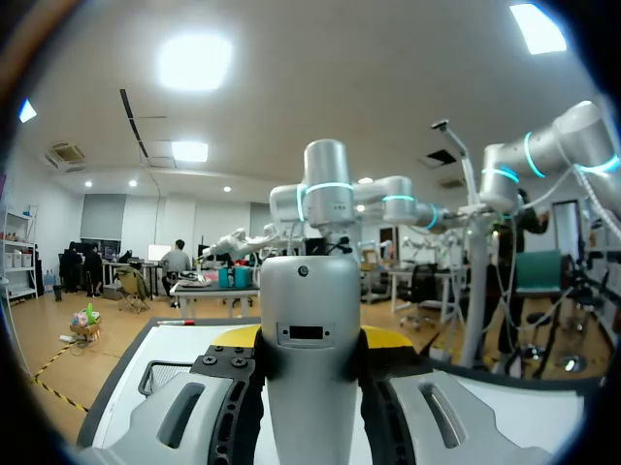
How far back from the lens is the spot at x=218, y=188?
A: 243 cm
B: 419 cm
B: 419 cm
Find the distance between the spot at x=358, y=233 and the camera.
A: 288 cm
B: 545 cm
C: 153 cm
D: 1028 cm
B: 545 cm
i need the depth for the spot at x=167, y=263
A: 522 cm
B: 110 cm
C: 311 cm
D: 185 cm
C: 311 cm
Find the distance between the spot at x=406, y=152 and the spot at x=368, y=78.
A: 165 cm
B: 99 cm
C: 59 cm
A: 165 cm
